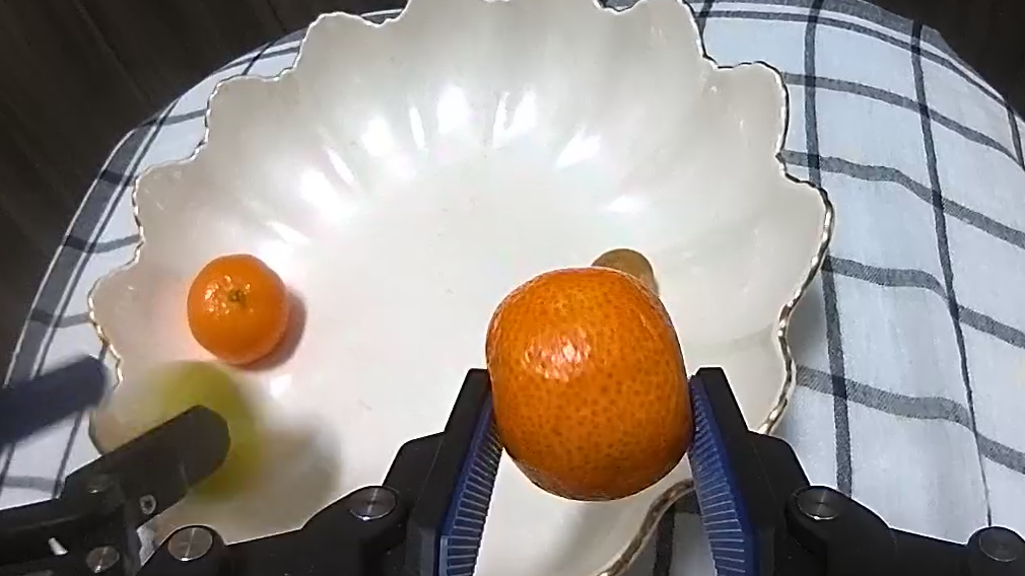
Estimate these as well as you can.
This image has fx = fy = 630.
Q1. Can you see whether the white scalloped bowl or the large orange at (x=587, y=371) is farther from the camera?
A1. The white scalloped bowl

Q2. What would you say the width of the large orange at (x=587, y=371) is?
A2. 33mm

